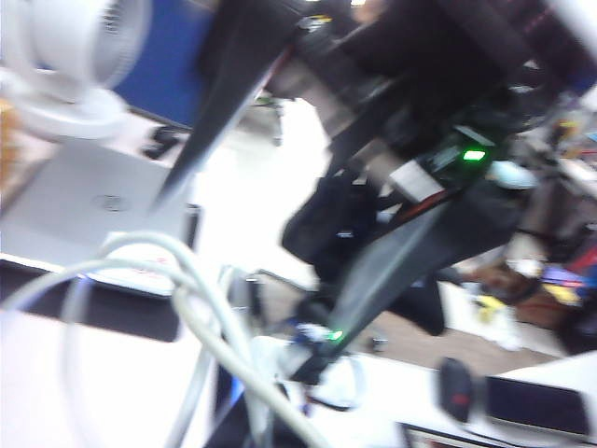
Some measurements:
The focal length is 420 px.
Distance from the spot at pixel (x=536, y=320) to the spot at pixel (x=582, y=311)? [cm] About 25.6 cm apart.
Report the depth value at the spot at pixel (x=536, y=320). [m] The depth is 2.662 m.
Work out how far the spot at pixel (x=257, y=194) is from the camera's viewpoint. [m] The spot at pixel (x=257, y=194) sits about 2.294 m away.
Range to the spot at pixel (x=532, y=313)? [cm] Its depth is about 265.5 cm.
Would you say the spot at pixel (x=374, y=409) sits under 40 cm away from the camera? no
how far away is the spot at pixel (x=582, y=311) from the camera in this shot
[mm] Estimated at 2550 mm.
